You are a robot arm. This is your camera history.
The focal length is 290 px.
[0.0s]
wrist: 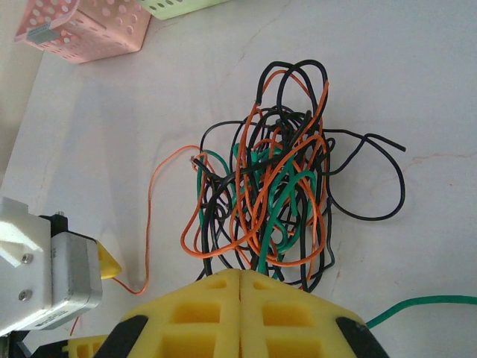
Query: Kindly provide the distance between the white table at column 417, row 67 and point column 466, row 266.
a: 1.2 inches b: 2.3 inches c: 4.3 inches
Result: c
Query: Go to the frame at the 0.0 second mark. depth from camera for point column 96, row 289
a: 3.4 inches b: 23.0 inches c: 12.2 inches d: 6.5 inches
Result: d
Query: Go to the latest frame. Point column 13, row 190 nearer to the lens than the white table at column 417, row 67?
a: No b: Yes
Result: a
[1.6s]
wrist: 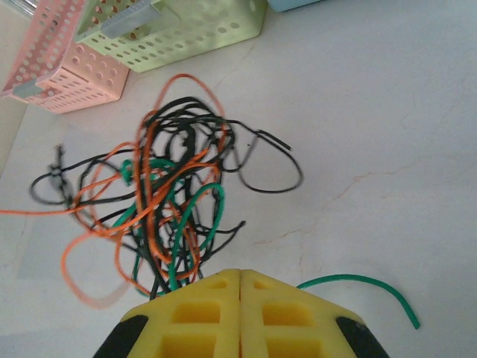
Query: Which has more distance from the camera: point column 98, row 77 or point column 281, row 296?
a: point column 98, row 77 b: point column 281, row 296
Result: a
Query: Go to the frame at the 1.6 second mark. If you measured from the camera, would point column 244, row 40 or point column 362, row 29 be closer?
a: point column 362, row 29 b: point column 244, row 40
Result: a
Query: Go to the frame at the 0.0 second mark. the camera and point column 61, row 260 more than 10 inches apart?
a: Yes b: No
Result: b
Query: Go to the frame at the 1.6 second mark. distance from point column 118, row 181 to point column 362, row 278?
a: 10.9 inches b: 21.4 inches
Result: a
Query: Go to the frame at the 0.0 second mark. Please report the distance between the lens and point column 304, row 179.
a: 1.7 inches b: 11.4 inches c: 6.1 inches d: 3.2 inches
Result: c
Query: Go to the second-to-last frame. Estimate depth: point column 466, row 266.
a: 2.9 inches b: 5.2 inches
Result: b
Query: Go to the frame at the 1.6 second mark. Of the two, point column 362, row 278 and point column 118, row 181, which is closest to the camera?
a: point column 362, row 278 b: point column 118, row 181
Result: a
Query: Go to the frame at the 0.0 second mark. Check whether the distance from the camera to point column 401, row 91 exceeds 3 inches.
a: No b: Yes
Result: b
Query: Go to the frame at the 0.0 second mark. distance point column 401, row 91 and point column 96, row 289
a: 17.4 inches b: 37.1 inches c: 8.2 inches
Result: c
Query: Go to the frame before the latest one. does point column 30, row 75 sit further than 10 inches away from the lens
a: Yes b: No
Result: a
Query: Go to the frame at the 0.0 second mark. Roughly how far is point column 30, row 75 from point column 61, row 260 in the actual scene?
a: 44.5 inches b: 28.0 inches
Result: b
